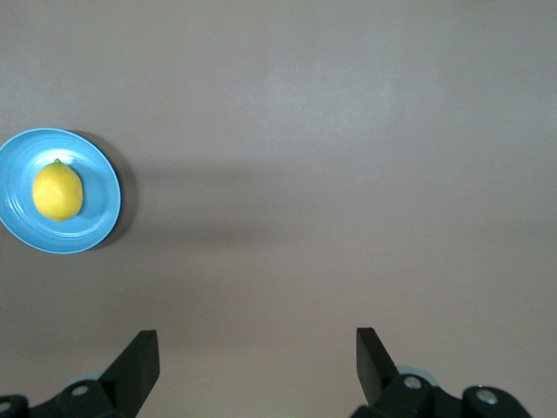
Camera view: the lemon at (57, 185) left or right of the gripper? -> left
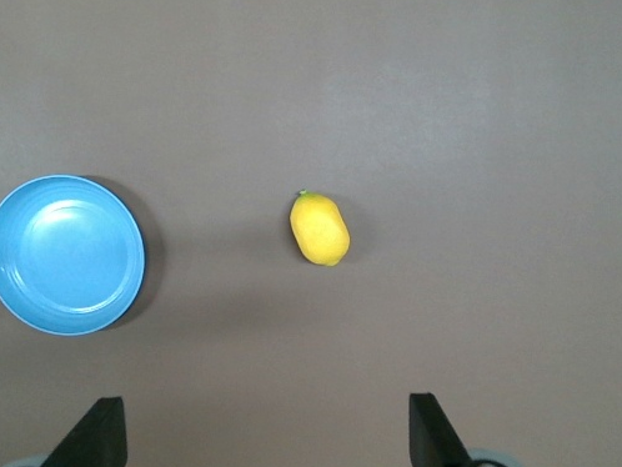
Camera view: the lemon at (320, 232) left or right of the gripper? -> right
